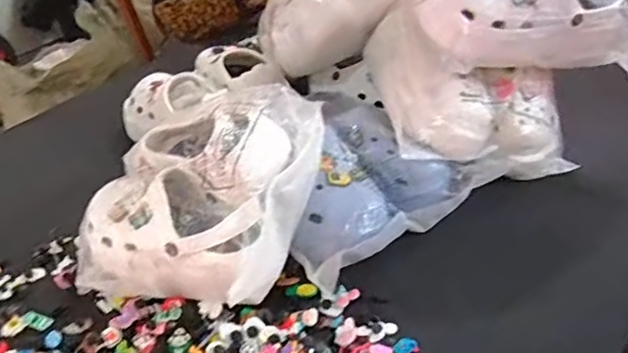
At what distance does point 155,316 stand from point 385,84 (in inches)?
15.17

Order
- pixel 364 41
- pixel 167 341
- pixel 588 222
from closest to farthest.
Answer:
pixel 167 341
pixel 588 222
pixel 364 41

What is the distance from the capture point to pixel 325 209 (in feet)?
2.002

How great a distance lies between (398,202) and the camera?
0.662 meters

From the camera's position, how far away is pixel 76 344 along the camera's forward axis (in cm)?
58.8

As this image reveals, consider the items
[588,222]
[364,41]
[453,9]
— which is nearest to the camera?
[453,9]

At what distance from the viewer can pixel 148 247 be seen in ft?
1.914

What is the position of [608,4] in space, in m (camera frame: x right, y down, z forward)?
(0.336, -0.196, 0.646)

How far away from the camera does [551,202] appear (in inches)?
28.41

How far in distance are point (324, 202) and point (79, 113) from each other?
0.942 metres

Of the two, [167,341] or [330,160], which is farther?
[330,160]

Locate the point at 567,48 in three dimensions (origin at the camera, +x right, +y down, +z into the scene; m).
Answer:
(0.299, -0.150, 0.668)

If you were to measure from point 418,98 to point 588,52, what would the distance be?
22.1 centimetres

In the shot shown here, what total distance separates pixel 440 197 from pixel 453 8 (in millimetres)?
210

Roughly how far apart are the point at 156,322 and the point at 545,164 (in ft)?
1.650

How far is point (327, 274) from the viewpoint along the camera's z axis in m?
0.585

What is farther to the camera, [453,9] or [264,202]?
[453,9]

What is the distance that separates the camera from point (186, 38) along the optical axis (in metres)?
1.259

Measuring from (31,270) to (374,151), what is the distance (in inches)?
17.35

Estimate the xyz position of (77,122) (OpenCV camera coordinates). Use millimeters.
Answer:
(-562, -128, 1345)

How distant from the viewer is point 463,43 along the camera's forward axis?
632 mm

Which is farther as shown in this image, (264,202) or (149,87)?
(149,87)

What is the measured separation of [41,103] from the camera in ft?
4.181
